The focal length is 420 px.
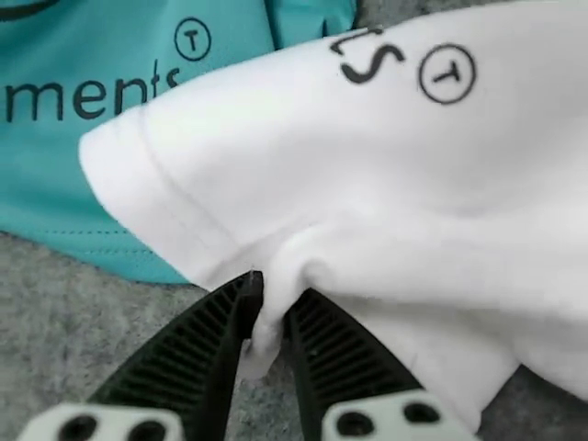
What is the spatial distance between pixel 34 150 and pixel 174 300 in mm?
67

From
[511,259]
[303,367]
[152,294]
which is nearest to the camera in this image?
[303,367]

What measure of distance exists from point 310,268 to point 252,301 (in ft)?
0.062

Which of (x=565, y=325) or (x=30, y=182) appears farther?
(x=30, y=182)

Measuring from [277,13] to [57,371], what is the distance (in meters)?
0.136

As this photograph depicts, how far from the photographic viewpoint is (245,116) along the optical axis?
0.111 m

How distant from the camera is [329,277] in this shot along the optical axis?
0.120m

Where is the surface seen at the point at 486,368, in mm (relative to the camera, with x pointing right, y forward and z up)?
(59, 121, -45)

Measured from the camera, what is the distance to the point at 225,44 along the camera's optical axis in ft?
0.414

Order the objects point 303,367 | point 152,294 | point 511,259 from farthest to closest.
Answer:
point 152,294 → point 511,259 → point 303,367

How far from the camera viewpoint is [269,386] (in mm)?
130

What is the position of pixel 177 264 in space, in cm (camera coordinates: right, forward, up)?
(-3.2, 12.7, -1.5)

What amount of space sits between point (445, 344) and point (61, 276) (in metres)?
0.123

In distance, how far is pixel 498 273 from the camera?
0.115 meters

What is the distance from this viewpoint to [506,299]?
114 mm

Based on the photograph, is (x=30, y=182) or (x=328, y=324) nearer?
(x=328, y=324)

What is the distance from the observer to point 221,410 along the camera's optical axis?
95 mm

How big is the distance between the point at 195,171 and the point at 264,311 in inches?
1.71

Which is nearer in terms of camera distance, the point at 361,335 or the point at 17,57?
the point at 361,335

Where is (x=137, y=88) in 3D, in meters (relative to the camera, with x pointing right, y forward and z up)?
(-0.047, 0.136, 0.041)

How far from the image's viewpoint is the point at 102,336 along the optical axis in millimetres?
137

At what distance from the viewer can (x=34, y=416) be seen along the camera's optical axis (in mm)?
137

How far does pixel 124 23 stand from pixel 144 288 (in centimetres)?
8.5
